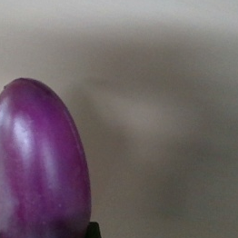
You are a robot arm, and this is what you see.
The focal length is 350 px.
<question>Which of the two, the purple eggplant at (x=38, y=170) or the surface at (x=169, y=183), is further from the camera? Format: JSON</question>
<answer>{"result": "surface at (x=169, y=183)"}</answer>
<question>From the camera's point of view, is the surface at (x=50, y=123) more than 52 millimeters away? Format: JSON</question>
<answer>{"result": true}</answer>
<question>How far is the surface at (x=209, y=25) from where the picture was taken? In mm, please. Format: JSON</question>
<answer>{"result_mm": 183}</answer>
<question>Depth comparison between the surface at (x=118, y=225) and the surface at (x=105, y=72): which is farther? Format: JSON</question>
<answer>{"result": "surface at (x=118, y=225)"}</answer>
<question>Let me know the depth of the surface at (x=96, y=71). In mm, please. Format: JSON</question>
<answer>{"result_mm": 192}</answer>
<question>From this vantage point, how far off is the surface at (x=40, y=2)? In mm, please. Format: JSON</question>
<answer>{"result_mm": 181}</answer>
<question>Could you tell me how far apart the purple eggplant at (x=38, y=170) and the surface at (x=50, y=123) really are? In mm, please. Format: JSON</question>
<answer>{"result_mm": 16}</answer>
